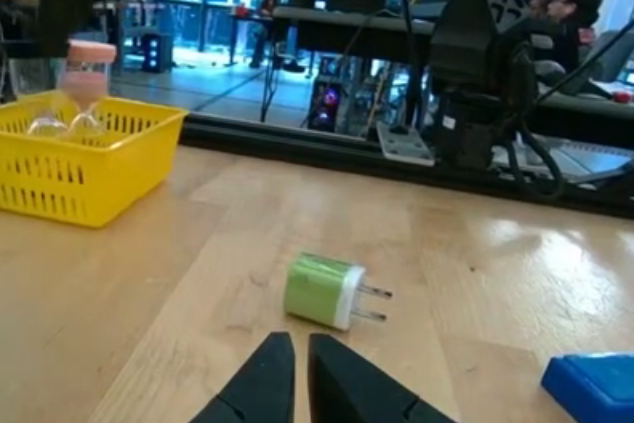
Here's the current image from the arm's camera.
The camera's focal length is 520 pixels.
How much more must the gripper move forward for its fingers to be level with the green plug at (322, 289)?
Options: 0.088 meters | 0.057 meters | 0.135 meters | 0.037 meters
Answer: 0.135 meters
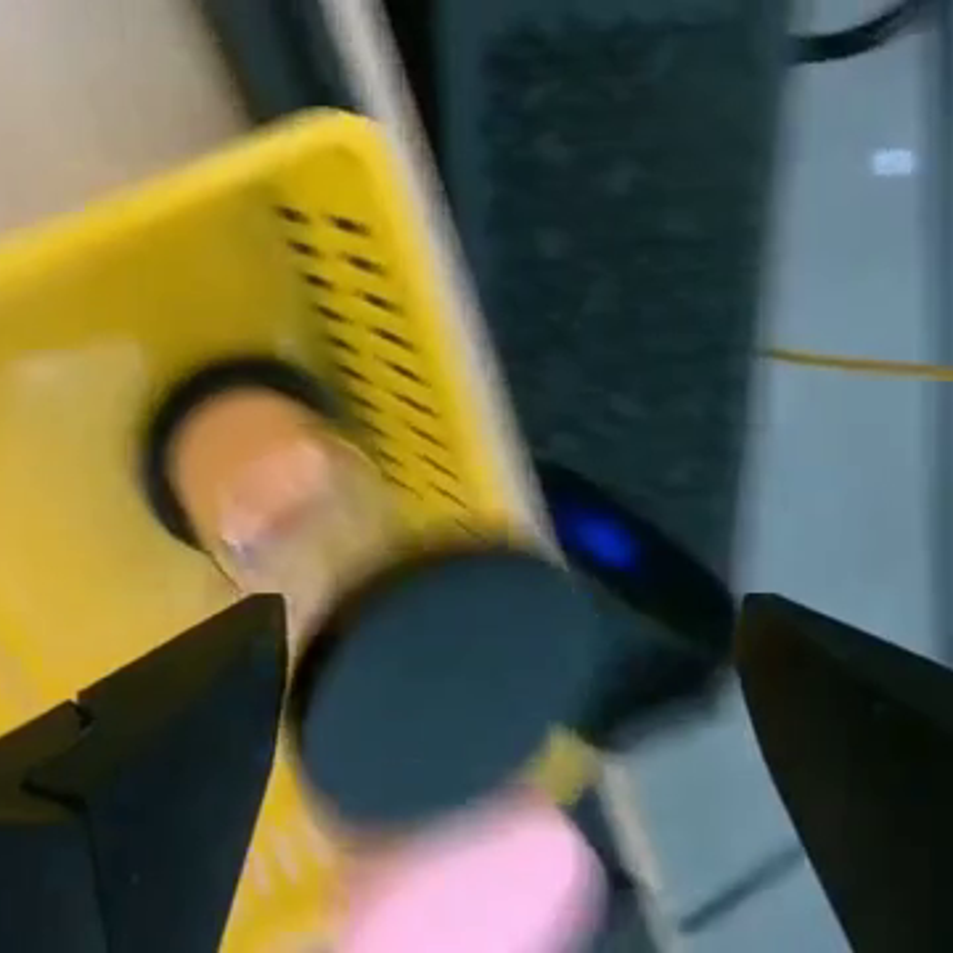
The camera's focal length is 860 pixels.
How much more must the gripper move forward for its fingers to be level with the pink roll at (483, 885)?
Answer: 0.012 meters
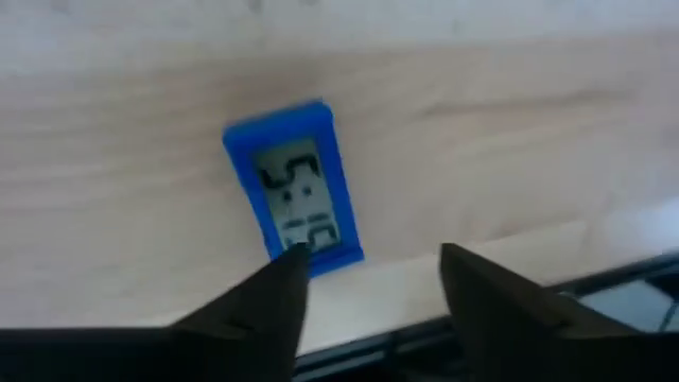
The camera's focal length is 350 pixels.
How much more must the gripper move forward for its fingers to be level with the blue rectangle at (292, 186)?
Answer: 0.008 meters
